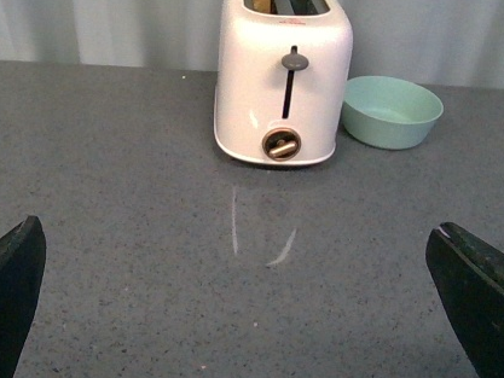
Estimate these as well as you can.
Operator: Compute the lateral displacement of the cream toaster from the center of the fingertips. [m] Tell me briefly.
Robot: Best guess: 0.077 m right.
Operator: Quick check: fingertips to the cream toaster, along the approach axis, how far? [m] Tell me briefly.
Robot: Something like 0.329 m.
